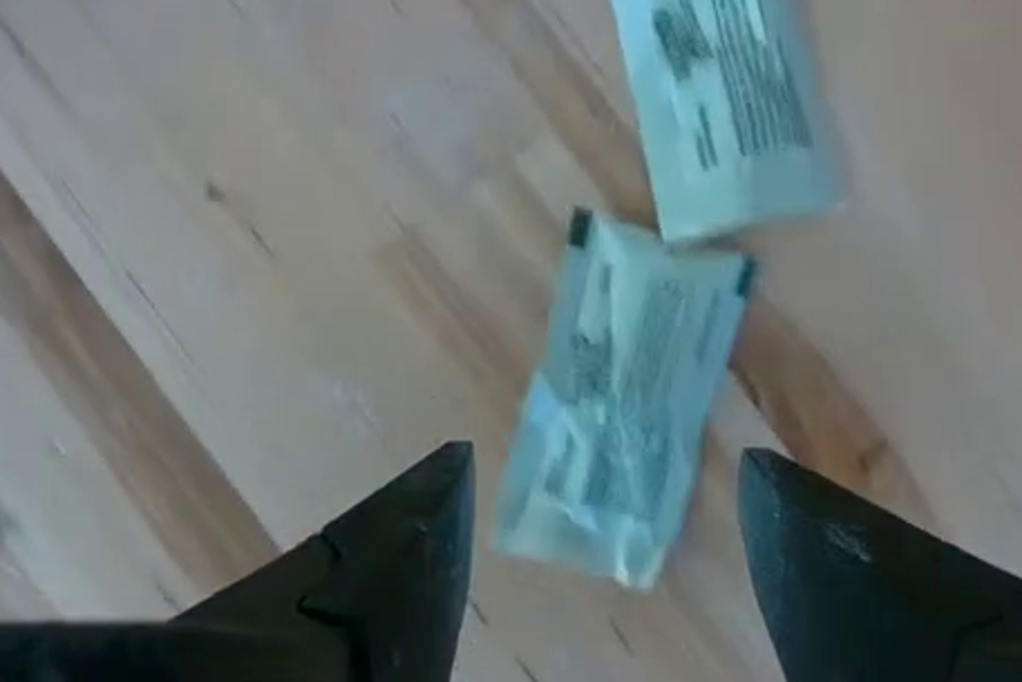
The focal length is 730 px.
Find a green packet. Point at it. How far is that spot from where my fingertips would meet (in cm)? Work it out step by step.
Where the fingertips would meet: pixel (619, 487), depth ≈ 11.0 cm
Green packet: pixel (604, 457), depth ≈ 13.0 cm
Forward = object depth - fingertip depth = 13.0 - 11.0 = 2.0 cm
Right of the fingertips ≈ -0.1 cm
Down from the fingertips ≈ -0.2 cm
Total distance = √(forward² + right² + down²) = √(2.0² + (-0.1)² + (-0.2)²) = 2.0 cm
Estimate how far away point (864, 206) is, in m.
0.129
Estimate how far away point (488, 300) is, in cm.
13.2
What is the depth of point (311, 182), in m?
0.132
